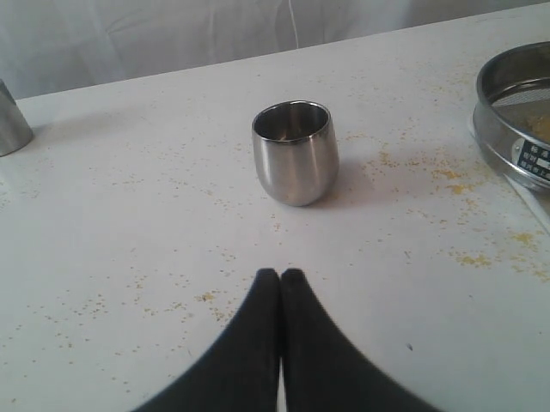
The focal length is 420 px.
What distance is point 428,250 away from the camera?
0.314m

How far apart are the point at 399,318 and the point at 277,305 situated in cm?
20.4

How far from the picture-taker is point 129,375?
0.878 ft

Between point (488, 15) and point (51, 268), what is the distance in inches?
27.04

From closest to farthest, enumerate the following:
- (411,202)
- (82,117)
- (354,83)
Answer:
(411,202)
(354,83)
(82,117)

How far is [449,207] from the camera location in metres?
0.347

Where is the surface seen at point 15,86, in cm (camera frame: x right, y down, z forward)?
(-47.9, -18.8, 79.4)

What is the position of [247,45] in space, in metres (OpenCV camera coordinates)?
(-0.046, -0.250, 0.749)

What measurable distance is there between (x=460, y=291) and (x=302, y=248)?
11.5 cm

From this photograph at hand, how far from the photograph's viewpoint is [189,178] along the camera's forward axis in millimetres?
439

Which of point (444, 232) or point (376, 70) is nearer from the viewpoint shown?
point (444, 232)

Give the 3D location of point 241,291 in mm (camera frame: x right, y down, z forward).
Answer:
(-23, 76, 309)

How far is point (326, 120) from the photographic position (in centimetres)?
35.0

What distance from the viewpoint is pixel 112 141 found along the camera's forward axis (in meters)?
0.531

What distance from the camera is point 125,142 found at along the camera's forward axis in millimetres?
523

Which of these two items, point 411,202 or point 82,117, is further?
point 82,117

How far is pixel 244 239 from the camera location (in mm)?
351

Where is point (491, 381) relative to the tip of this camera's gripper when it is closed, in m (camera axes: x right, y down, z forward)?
(0.117, 0.074, 0.113)

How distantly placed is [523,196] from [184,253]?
0.903 ft

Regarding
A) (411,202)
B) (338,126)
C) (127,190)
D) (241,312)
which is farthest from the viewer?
(338,126)

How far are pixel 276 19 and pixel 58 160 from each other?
1.383 ft

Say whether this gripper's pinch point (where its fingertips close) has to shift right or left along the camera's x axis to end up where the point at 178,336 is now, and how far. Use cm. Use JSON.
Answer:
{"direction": "left", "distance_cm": 6.6}

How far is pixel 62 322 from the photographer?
310 millimetres

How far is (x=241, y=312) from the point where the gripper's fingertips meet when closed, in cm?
3.0

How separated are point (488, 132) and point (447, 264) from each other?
125 mm

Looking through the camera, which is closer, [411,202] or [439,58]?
[411,202]

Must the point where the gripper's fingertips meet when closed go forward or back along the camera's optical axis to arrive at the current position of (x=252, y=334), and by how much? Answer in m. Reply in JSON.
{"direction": "back", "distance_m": 0.037}
